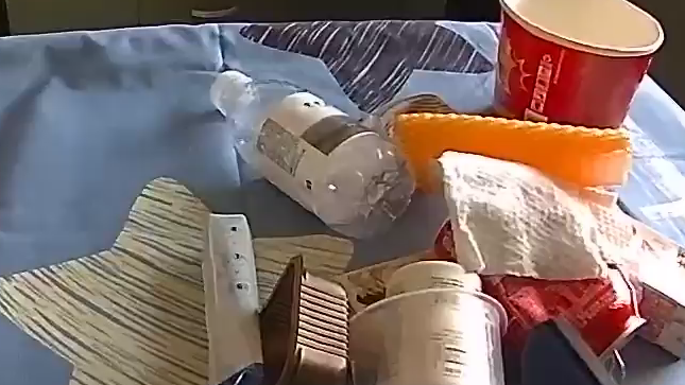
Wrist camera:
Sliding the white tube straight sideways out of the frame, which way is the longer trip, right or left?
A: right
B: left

A

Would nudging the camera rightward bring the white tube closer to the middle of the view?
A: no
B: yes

A

